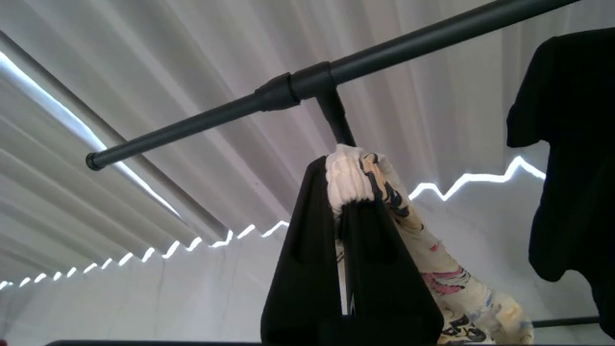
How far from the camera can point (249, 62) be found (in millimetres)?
955

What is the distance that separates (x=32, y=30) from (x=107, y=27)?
0.788 ft

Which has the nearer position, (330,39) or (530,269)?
(330,39)

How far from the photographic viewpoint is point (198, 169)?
4.352ft

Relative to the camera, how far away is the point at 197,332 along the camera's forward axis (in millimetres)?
1465

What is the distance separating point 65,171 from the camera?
1415 mm

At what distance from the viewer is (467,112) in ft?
3.416

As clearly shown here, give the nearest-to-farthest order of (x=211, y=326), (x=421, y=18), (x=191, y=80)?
(x=421, y=18) → (x=191, y=80) → (x=211, y=326)

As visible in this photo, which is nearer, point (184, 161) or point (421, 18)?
point (421, 18)

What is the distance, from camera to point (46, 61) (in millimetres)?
993

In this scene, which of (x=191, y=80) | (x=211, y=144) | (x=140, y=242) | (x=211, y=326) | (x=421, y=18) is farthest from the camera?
(x=140, y=242)

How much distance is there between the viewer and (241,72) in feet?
3.226

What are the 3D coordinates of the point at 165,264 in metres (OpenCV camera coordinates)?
(-0.806, 0.525, 1.809)

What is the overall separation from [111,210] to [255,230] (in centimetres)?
75.3

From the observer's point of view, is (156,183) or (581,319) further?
(156,183)

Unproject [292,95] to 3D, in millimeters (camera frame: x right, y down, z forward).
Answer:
(-13, -83, 328)

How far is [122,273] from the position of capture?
1.909 metres

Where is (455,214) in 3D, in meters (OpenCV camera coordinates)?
(0.634, 0.169, 1.303)

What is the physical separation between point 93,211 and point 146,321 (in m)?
0.639

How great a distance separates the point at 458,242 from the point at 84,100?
1.501 metres

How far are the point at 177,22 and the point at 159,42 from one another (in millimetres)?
95

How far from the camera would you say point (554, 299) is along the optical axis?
1.020 metres

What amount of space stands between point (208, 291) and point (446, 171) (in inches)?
49.79
